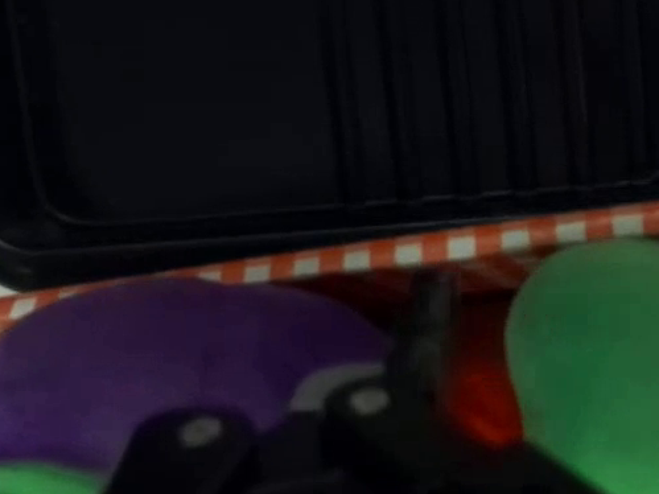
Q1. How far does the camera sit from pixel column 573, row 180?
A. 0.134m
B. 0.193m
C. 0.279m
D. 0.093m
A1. C.

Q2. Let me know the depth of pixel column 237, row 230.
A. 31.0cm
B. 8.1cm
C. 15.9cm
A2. A.

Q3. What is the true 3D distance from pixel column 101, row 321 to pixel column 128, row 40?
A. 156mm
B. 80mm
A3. A.

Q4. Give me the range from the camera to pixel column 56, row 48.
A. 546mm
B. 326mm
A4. B.

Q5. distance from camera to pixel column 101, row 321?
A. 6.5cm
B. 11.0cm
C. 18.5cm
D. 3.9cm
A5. C.

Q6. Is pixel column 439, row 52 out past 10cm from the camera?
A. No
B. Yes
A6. B.

